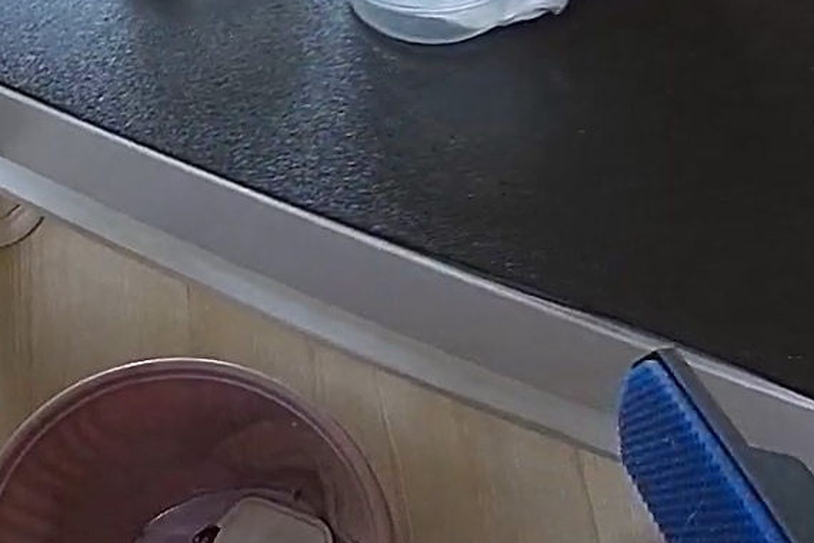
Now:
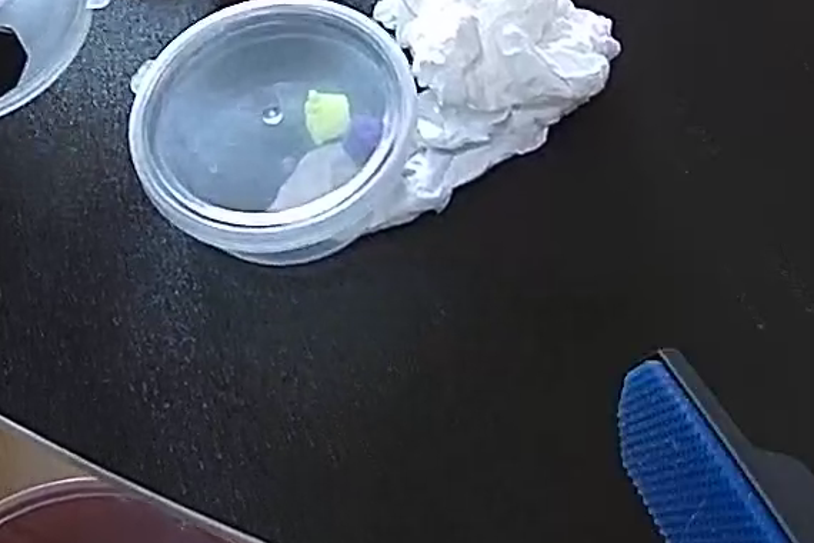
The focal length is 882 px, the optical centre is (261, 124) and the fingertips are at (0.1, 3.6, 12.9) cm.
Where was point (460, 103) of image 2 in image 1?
out of view
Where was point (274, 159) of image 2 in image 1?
out of view
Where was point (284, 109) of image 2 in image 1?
out of view
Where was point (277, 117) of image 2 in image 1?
out of view
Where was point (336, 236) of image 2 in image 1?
[477, 23]
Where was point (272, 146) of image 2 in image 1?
out of view
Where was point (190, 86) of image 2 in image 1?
out of view
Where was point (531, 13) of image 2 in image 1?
out of view
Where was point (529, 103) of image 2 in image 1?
out of view
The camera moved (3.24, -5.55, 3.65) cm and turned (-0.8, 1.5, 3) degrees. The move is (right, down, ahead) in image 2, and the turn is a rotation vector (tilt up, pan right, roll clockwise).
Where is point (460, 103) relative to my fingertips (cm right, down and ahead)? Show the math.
Match in image 1: out of view, so can't triangulate
Estimated depth ≈ 18.4 cm
Right of the camera = (x - centre x) * depth / focal length = (460 - 261) * 18.4 / 882 = 4.2 cm
Down from the camera = (y - centre y) * depth / focal length = (103 - 124) * 18.4 / 882 = -0.4 cm
Offset = (right, down, depth) - fingertips = (4.2, -0.4, 18.4) - (0.1, 3.6, 12.9) = (4.1, -4.0, 5.5) cm
If I closed now, would that point be between the fingertips? no
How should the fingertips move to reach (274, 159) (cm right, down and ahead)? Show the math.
Match in image 1: out of view, so can't triangulate
Estimated depth ≈ 19.6 cm
Right of the camera = (x - centre x) * depth / focal length = (274 - 261) * 19.6 / 882 = 0.3 cm
Down from the camera = (y - centre y) * depth / focal length = (159 - 124) * 19.6 / 882 = 0.8 cm
Offset = (right, down, depth) - fingertips = (0.3, 0.8, 19.6) - (0.1, 3.6, 12.9) = (0.2, -2.8, 6.7) cm
If I closed now, would that point be between the fingertips? no
